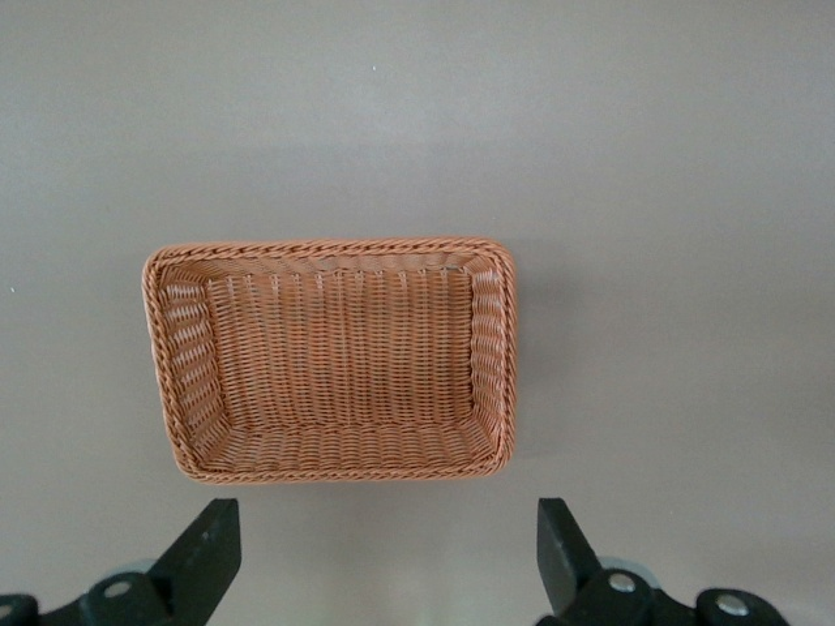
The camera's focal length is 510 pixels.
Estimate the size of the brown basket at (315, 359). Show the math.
Real size ≈ 33.9 cm
Edges: (157, 365), (515, 355)
Size in the image = √((515 - 157)² + (365 - 355)²) = 358 px
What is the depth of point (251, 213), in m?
0.505
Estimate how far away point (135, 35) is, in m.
0.463
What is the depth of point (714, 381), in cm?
55.8
